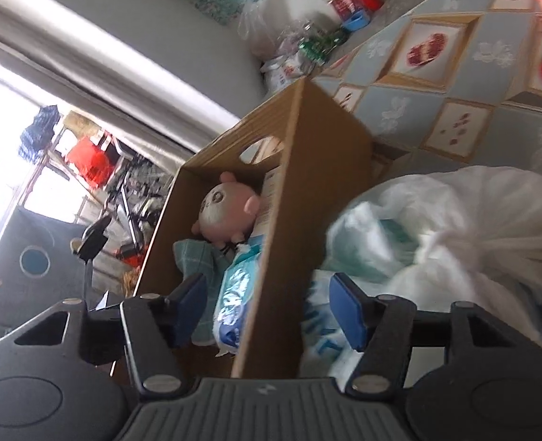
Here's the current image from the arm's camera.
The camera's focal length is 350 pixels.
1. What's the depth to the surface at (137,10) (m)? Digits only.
1.526
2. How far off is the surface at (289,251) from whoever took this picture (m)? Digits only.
0.292
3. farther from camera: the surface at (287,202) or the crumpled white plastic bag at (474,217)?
surface at (287,202)
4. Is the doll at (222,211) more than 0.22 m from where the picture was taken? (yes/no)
yes
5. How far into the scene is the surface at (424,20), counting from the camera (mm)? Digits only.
444
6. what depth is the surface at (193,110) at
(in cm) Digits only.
177.0
